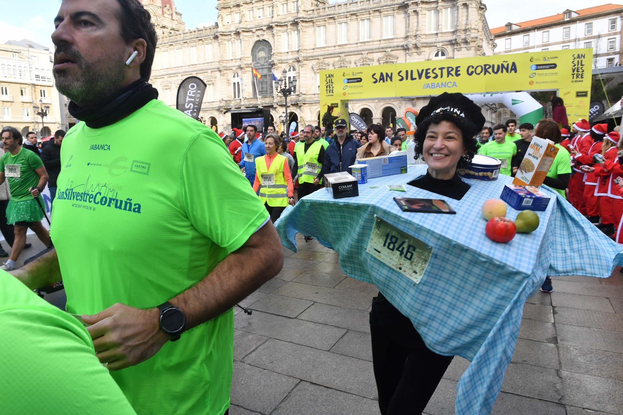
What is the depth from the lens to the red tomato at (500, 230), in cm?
163.9
